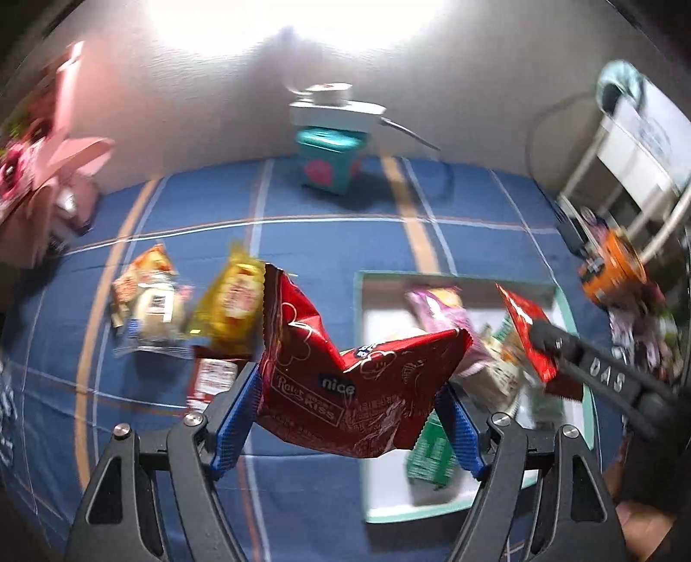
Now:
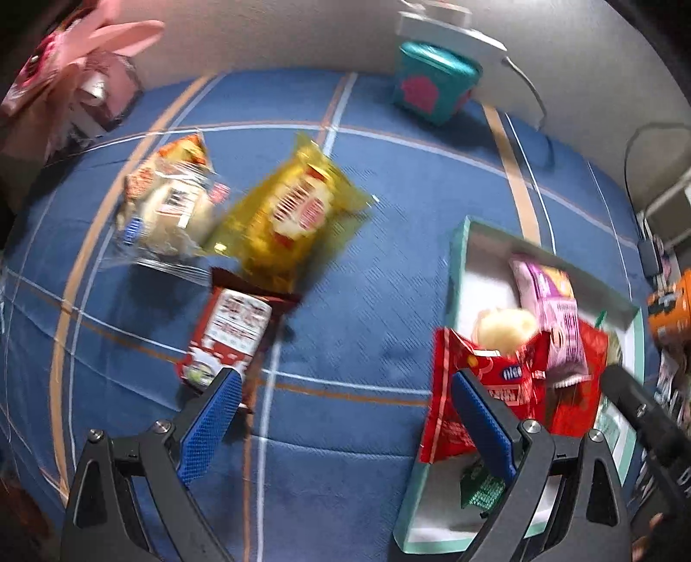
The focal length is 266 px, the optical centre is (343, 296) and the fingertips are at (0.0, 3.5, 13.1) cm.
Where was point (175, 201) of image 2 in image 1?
[158, 304]
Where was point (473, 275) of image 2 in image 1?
[377, 312]
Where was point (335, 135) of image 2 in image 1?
[261, 226]
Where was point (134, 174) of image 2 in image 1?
[118, 282]
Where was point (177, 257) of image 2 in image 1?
[167, 342]
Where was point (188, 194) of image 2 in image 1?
[166, 297]
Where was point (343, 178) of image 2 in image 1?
[266, 270]
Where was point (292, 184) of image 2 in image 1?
[232, 282]
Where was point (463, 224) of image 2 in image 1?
[356, 279]
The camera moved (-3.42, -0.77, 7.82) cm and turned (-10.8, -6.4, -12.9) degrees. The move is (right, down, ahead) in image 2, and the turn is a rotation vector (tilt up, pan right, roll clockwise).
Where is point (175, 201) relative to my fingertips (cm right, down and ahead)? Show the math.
Match in image 1: (158, 304)
Lens distortion: too large to triangulate
Depth by eye ≈ 14.1 cm
Right of the camera ≈ -11.0 cm
Down from the camera ≈ -6.2 cm
Offset = (right, down, depth) − fingertips = (-11.0, -6.2, 14.1) − (0.0, 3.5, 13.1) = (-11.0, -9.7, 1.0) cm
Would closing now pinch that exact spot? no
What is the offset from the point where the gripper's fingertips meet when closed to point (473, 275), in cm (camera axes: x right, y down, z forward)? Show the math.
Match in image 1: (377, 312)
Lens distortion: too large to triangulate
Depth by eye ≈ 18.6 cm
Right of the camera ≈ 10.0 cm
Down from the camera ≈ -1.6 cm
Offset = (right, down, depth) − fingertips = (10.0, -1.6, 18.6) − (0.0, 3.5, 13.1) = (10.0, -5.1, 5.5) cm
Would closing now pinch that exact spot? no
